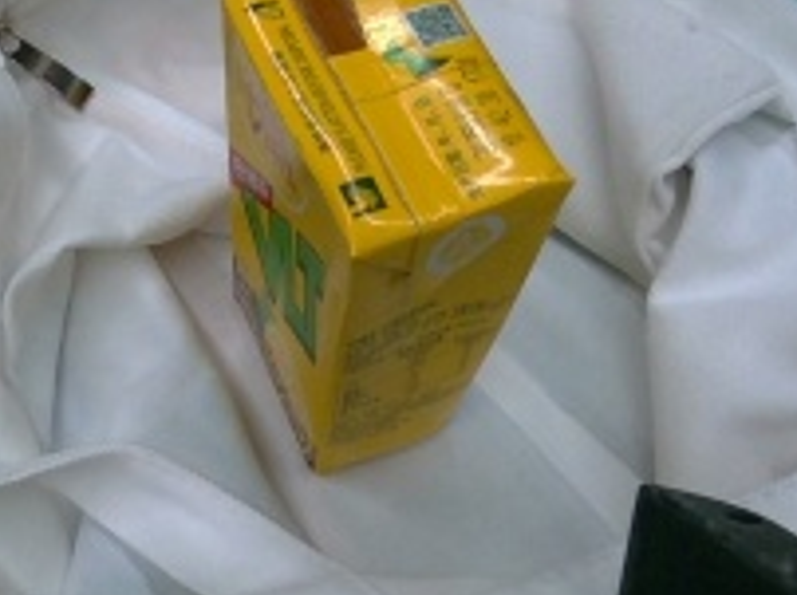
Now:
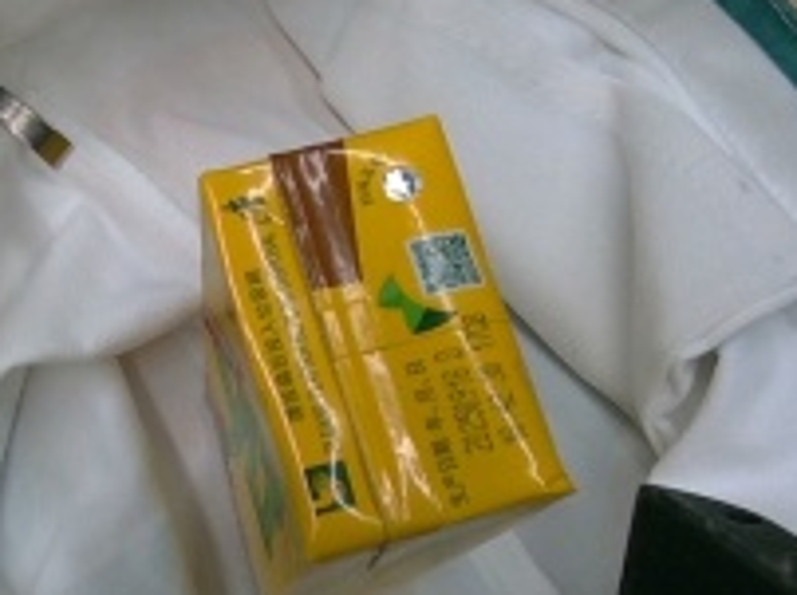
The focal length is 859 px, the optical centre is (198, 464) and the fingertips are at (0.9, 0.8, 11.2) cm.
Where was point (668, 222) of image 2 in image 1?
[630, 68]
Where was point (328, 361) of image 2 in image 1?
[348, 107]
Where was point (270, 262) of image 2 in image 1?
[288, 44]
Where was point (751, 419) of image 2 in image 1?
[734, 225]
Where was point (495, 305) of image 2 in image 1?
[482, 52]
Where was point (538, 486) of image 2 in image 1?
[541, 181]
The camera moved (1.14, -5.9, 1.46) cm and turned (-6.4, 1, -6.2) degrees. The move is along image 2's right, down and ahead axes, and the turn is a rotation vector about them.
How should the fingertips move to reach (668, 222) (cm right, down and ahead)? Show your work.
Same point in image 1: (630, 68)
Lens distortion: small
With the camera's turn undone = (630, 68) rotated by (6.4, -1, 6.2) degrees = (683, 2)
Disparity in y = 2 - 222 = -220 px
Pixels from centre = 2 - 464 = -462 px
Depth = (focal length * move down - pixels from centre * move ahead) / disparity = (859 * (-5.9) - (-462) * 1.46) / (-220) = (-5068.1 - (-674.52)) / (-220) = -4393.58 / (-220) = 20.0 cm
Right of the camera ~ 11.1 cm
Down from the camera ~ -5.7 cm
Offset = (right, down, depth) - fingertips = (11.1, -5.7, 20.0) - (0.9, 0.8, 11.2) = (10.2, -6.5, 8.8) cm
Is that point where the fingertips would close? no
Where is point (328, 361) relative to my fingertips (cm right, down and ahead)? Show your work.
Same point in image 1: (348, 107)
Lens distortion: small
With the camera's turn undone = (348, 107) rotated by (6.4, -1, 6.2) degrees = (385, 9)
Disparity in y = 9 - 361 = -352 px
Pixels from centre = 9 - 464 = -455 px
Depth = (focal length * move down - pixels from centre * move ahead) / disparity = (859 * (-5.9) - (-455) * 1.46) / (-352) = (-5068.1 - (-664.3)) / (-352) = -4403.8 / (-352) = 12.5 cm
Right of the camera = (x - centre x) * depth / focal length = (328 - 198) * 12.5 / 859 = 1.9 cm
Down from the camera = (y - centre y) * depth / focal length = (361 - 464) * 12.5 / 859 = -1.5 cm
Offset = (right, down, depth) - fingertips = (1.9, -1.5, 12.5) - (0.9, 0.8, 11.2) = (1.0, -2.3, 1.3) cm
Is that point where the fingertips would close? no
